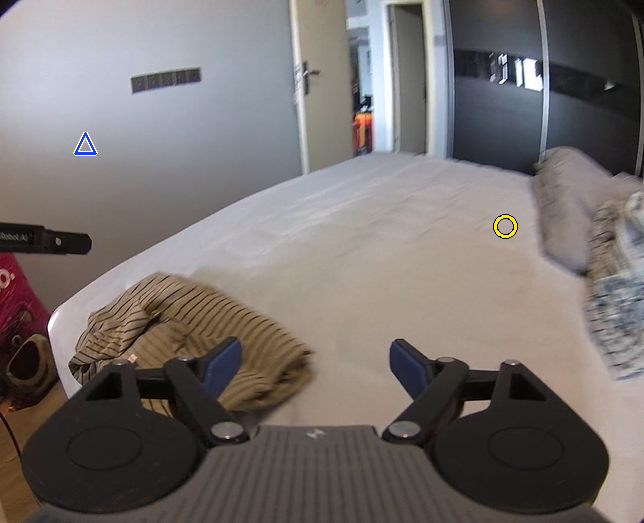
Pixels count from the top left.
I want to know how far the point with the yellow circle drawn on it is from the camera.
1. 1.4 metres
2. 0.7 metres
2
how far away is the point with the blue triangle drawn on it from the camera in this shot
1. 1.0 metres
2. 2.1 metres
1
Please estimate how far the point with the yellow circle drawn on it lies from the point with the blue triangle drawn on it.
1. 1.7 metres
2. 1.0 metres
1
